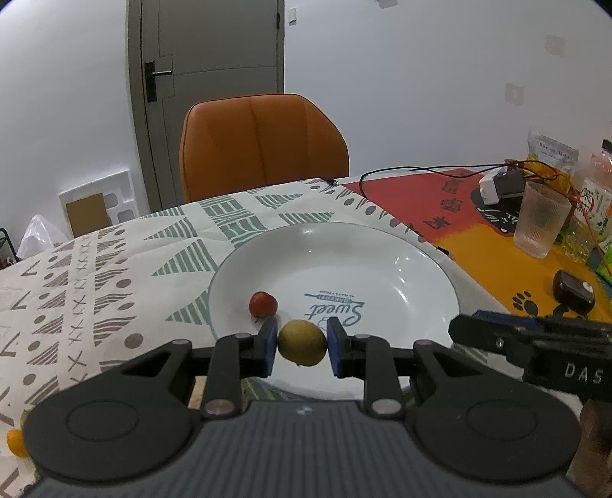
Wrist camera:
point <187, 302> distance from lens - 0.25 m.
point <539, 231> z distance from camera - 0.32 m.
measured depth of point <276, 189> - 0.49 m.
